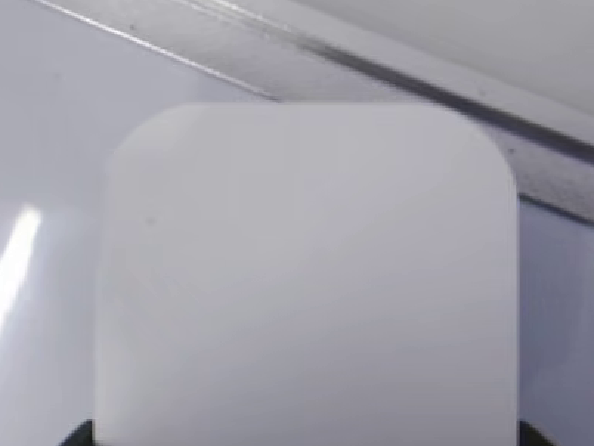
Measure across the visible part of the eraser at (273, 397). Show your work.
Real size ≈ 5.9 cm
Endpoints: (97, 395), (516, 402)
Size in pixels = √((516 - 97)² + (402 - 395)²) = 419 px
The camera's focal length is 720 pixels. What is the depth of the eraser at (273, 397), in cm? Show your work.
Distance from the camera = focal length × real size / size in pixels = 720 × 5.9 / 419 = 10.1 cm
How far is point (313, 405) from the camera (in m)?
0.10
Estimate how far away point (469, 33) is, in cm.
13.2
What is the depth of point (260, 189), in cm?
10.4
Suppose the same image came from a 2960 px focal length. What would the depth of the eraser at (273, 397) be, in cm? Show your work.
Distance from the camera = focal length × real size / size in pixels = 2960 × 5.9 / 419 = 41.7 cm
